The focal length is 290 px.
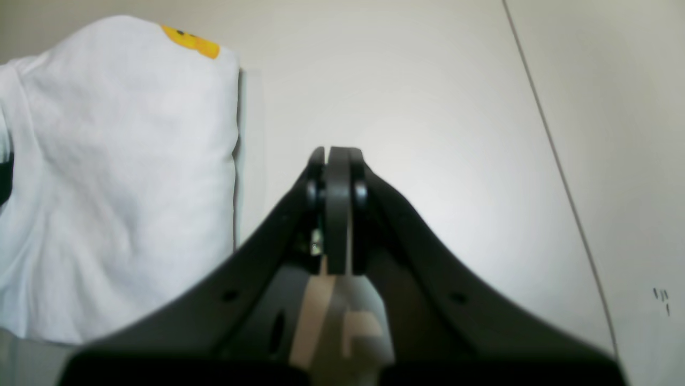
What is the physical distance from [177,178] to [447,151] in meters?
0.167

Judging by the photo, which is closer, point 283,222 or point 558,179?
point 283,222

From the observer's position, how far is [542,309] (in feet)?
0.527

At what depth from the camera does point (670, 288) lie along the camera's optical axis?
0.505 feet

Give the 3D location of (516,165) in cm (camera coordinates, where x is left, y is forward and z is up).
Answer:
(-10.7, 18.1, 1.7)

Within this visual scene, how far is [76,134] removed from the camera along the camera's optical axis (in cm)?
17.9

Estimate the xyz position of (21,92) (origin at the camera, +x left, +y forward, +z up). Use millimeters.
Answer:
(209, 187, 66)

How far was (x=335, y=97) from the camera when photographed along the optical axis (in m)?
0.208

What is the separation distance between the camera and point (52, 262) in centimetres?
18.3

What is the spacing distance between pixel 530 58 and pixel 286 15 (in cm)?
18.2

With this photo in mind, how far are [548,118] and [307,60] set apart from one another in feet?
0.552

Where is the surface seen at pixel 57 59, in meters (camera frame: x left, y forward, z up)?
(0.179, 0.180, 0.084)

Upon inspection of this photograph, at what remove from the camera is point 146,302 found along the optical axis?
0.164 meters

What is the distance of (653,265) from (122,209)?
302 millimetres

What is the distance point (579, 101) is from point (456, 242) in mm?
120

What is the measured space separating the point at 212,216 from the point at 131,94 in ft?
0.289

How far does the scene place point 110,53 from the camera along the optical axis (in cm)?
17.5

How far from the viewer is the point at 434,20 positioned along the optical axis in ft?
0.696

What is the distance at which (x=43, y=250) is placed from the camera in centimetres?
18.6
